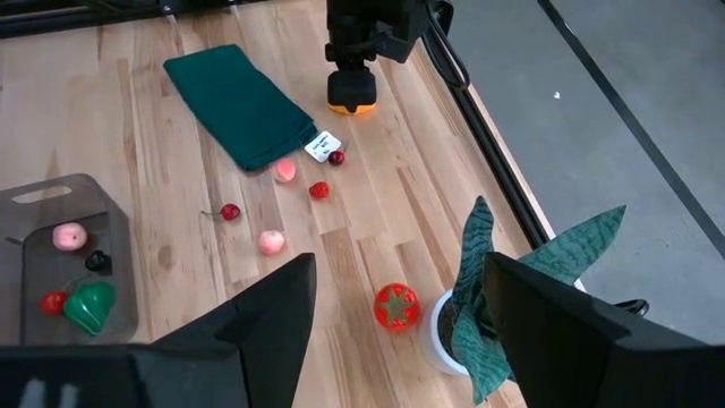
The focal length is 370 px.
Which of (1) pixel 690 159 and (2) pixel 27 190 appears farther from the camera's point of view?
(1) pixel 690 159

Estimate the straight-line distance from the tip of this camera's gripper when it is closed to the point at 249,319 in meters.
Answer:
0.05

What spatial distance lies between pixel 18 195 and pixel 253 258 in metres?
0.27

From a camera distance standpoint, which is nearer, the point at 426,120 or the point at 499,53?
the point at 426,120

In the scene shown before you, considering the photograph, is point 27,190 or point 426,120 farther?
point 426,120

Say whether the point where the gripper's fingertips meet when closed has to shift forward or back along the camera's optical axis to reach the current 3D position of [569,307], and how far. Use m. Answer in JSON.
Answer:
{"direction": "back", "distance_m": 0.040}

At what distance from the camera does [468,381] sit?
1.433 feet

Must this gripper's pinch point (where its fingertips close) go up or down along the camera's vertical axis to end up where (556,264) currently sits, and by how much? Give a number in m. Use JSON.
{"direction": "down", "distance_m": 0.032}

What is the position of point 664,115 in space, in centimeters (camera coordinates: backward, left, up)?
(-191.1, -155.0, 47.0)

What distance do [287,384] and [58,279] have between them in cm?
51.1

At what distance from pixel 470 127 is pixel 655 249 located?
1.49m

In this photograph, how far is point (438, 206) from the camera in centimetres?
53.2

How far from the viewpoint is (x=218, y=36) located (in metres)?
0.64

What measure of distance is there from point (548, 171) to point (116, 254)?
170.7 centimetres

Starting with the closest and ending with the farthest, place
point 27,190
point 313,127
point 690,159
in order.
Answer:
point 27,190 < point 313,127 < point 690,159

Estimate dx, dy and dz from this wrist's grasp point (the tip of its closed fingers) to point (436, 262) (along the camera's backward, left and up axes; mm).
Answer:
(-386, -80, -59)

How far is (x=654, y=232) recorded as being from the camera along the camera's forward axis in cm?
161.1

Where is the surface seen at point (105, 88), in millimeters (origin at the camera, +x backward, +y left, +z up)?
(-569, 414, 181)

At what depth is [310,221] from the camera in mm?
505

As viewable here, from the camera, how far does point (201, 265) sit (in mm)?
466

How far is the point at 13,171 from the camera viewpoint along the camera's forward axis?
1.635ft

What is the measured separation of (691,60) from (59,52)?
2871 mm

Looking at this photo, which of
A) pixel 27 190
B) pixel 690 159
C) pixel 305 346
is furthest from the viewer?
pixel 690 159

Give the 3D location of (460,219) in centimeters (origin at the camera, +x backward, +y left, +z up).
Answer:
(-52.6, -13.0, -2.1)

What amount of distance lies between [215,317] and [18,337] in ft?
1.71

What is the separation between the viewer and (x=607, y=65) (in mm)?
2032

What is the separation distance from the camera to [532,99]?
1871mm
